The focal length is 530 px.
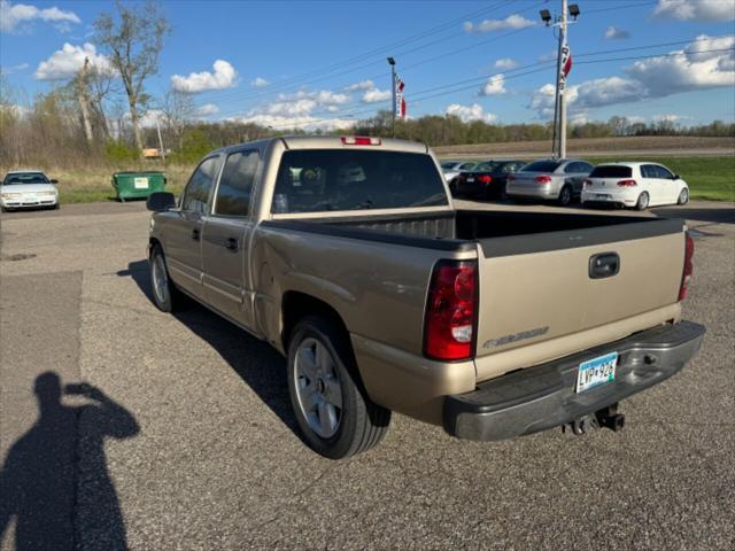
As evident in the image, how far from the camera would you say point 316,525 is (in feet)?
8.56

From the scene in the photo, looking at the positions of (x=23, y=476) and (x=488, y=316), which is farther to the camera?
(x=23, y=476)

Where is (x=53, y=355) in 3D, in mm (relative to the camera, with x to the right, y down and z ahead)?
(-2953, 751, 5027)

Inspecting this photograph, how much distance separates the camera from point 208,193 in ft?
15.5

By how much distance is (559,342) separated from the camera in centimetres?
263

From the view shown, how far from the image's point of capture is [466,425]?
2293mm

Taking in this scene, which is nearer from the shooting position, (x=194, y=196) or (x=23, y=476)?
(x=23, y=476)

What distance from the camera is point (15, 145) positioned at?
1469 inches

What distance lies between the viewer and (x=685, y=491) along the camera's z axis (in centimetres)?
281

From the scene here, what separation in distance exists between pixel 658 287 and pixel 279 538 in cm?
245

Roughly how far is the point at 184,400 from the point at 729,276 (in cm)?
766

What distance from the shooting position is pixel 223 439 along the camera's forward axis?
3439mm

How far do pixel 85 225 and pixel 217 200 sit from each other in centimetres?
1417

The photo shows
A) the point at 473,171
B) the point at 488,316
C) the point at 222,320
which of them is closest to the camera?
the point at 488,316

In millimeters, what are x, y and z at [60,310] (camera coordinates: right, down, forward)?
(-3838, 438, 6680)

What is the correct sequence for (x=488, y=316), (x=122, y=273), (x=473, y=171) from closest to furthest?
1. (x=488, y=316)
2. (x=122, y=273)
3. (x=473, y=171)

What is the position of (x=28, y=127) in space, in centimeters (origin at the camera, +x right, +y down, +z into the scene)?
(-2511, -1092, 3956)

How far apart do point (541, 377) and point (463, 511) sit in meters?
0.81

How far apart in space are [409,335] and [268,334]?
1570 millimetres

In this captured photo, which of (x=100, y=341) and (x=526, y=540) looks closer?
(x=526, y=540)

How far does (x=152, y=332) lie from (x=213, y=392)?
192 centimetres

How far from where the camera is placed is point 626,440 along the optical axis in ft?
10.9

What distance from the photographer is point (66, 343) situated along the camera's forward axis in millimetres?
5367
